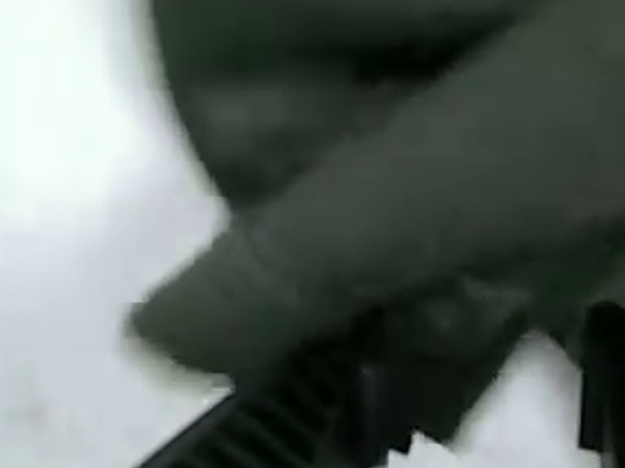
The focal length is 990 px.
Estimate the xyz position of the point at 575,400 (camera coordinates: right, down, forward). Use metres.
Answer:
(0.041, 0.026, 0.152)

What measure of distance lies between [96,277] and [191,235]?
1.7 cm

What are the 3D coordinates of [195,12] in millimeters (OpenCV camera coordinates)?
(-15, -29, 133)

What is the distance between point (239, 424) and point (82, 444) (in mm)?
67

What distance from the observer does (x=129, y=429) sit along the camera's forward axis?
0.548ft

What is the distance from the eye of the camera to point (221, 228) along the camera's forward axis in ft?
0.475

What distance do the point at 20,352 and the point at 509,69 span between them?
89 mm

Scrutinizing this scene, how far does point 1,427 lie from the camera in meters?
0.171

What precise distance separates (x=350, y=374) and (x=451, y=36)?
0.045m

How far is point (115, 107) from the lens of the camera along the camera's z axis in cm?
14.6

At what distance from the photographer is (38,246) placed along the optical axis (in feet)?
0.514

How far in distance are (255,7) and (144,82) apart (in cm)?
2.2

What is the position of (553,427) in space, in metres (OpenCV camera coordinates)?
(0.038, 0.031, 0.155)

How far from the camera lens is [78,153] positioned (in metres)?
0.150

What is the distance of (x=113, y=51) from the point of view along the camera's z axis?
0.143 meters

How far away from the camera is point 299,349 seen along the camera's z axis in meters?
0.125

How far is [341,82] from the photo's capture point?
0.442ft
